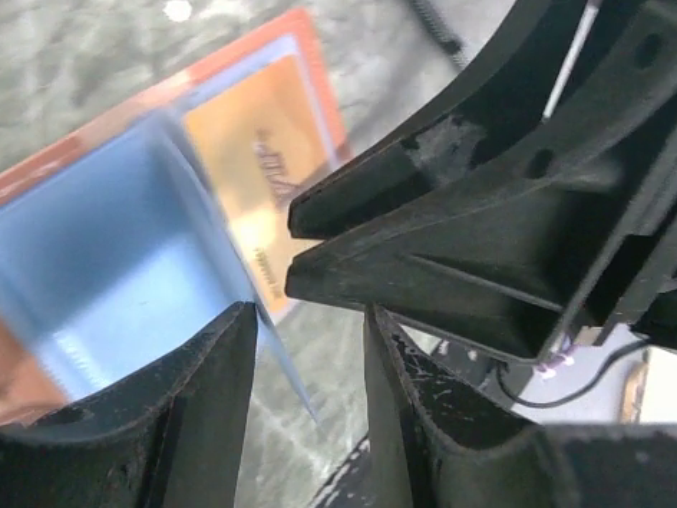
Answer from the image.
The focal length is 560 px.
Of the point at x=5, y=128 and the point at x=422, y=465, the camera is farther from the point at x=5, y=128.
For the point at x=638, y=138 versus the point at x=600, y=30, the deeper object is the point at x=600, y=30.
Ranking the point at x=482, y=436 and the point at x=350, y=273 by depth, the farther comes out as the point at x=350, y=273.
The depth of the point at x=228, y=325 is 12.3 centimetres.
